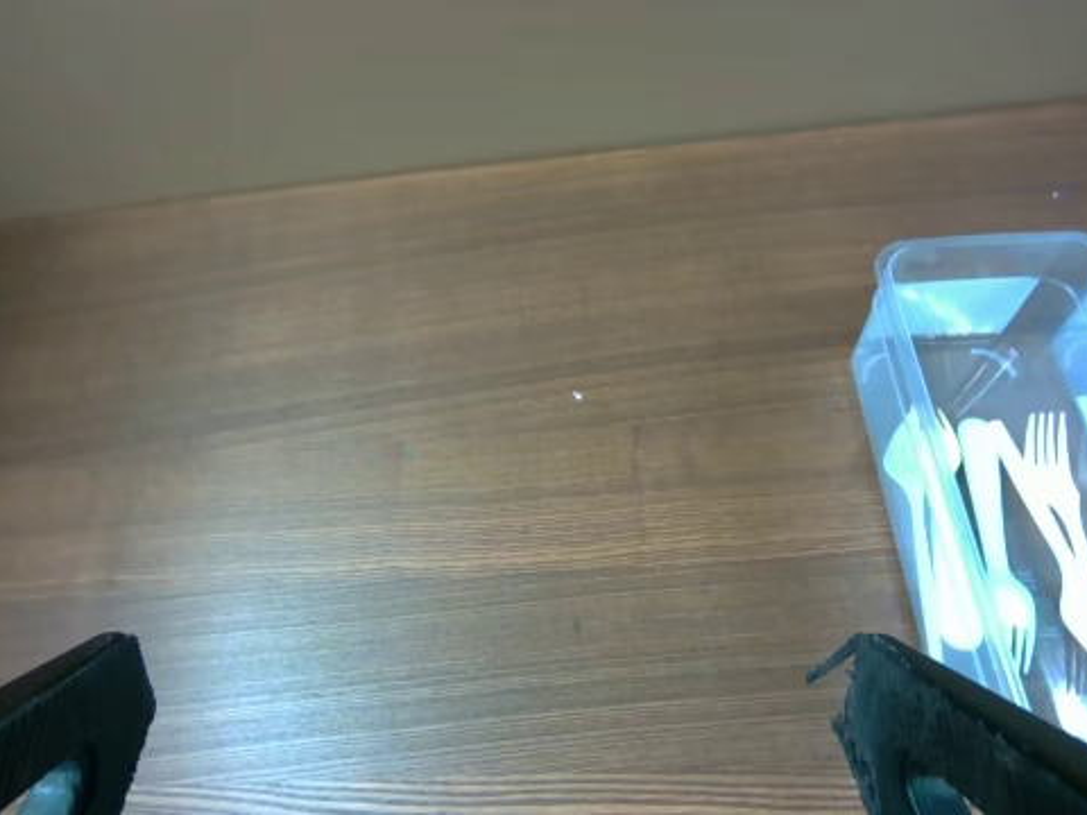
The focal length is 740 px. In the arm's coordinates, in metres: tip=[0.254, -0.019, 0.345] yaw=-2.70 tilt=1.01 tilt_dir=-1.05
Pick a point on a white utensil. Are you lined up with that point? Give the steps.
White utensil: at (1011, 598)
Going straight down, the gripper lands at: (579, 810)
Error right in the picture ≈ 0.253 m
Error up in the picture ≈ 0.107 m
Picture right, in the arm's axes = (cos(yaw), sin(yaw)) = (cos(-2.70), sin(-2.70)) = (-0.904, -0.427)
Picture up, in the arm's axes = (-sin(yaw), cos(yaw)) = (0.427, -0.904)
Move = error right × picture right + error up × picture up = 0.253 × (-0.904, -0.427) + 0.107 × (0.427, -0.904) = (-0.183, -0.205) m
Goal = tip + move = (0.254, -0.019) + (-0.183, -0.205) = (0.071, -0.224) m
Length of the move = √((-0.183)² + (-0.205)²) = 0.275 m
Lined up (within 0.02 m)? 0.275 ≥ 0.02, so no
